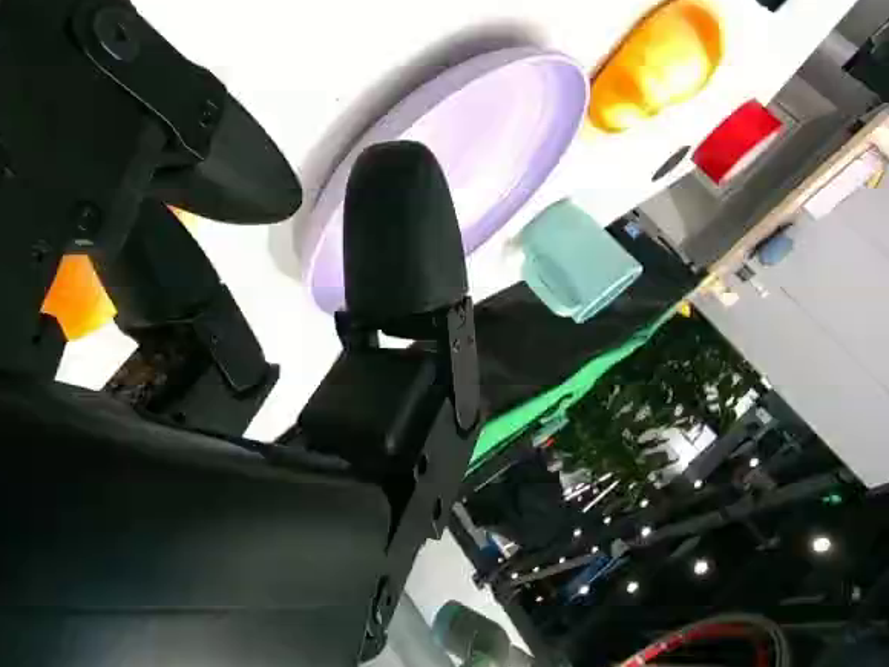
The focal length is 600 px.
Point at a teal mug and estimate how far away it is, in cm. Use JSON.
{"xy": [580, 261], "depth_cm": 52.7}
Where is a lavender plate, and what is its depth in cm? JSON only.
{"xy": [492, 121], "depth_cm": 34.3}
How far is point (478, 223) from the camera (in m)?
0.422
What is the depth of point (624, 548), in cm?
425.4
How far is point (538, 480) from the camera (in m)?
3.665
